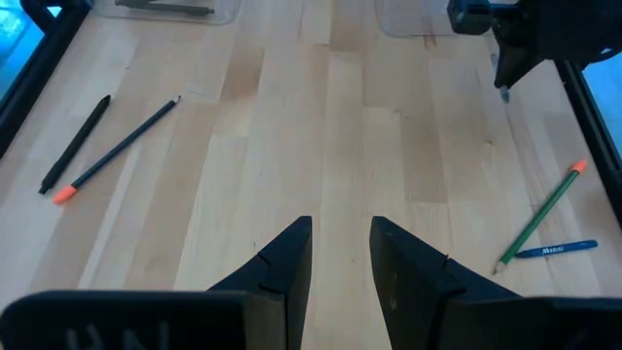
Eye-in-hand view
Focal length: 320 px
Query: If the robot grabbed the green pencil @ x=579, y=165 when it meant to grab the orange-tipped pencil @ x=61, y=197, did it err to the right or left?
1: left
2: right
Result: 2
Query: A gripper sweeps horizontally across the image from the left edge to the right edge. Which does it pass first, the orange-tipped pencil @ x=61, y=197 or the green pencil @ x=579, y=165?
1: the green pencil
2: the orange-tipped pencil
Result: 2
